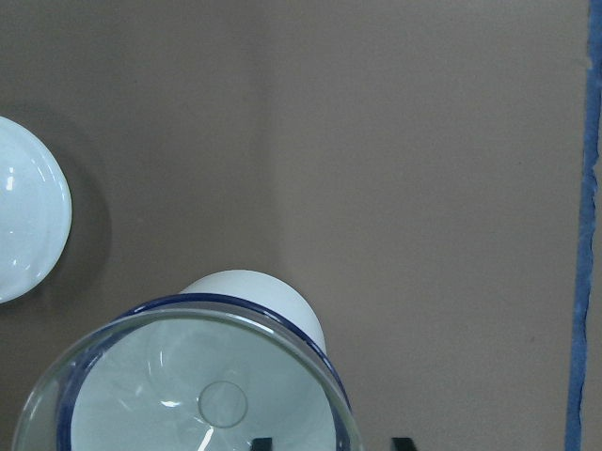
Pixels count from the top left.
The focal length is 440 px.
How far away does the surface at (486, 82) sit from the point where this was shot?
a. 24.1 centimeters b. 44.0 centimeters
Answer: a
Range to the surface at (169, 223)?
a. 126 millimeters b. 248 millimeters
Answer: b
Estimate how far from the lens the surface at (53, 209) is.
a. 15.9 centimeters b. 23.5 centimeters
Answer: b
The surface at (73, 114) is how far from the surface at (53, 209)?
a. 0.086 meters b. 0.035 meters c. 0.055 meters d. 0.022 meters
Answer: c
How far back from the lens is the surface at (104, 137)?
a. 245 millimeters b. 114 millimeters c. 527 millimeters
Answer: a
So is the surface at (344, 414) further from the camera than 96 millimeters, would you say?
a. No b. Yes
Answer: b
